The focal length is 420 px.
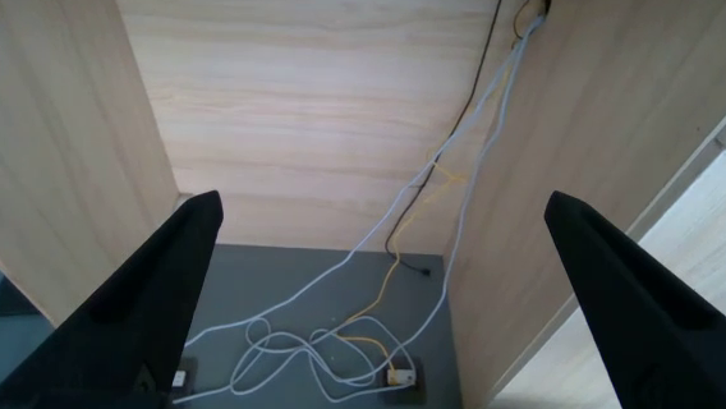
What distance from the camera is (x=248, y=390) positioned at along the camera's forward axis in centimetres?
93.7

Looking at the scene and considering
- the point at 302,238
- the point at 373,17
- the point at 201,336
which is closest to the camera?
the point at 373,17

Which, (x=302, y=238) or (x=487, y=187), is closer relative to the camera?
(x=487, y=187)

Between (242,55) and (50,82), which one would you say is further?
(242,55)

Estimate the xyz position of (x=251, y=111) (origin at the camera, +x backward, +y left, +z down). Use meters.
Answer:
(-0.869, 0.223, -0.184)

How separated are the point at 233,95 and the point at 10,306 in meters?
0.705

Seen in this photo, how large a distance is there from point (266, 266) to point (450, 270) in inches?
18.94

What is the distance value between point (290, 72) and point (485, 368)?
689mm

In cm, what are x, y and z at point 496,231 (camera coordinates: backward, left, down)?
(-83.3, -26.1, 5.6)

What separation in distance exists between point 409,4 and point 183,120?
1.645 feet

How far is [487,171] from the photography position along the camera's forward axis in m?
0.899

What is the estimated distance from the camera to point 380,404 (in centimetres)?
93.6

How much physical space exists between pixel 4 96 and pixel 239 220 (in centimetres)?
62.5

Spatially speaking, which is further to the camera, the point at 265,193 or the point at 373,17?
the point at 265,193

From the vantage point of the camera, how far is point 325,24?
2.447 feet

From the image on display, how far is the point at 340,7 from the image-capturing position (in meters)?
0.725

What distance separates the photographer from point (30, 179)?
553 millimetres

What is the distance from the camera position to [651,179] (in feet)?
1.485

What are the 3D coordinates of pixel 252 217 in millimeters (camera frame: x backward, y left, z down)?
(-1092, 280, 38)

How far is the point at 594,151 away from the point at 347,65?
0.447 m

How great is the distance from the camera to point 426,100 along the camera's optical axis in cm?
84.7

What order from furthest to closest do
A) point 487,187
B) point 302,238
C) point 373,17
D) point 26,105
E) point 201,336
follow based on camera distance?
point 302,238 → point 201,336 → point 487,187 → point 373,17 → point 26,105

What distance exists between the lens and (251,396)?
930 millimetres
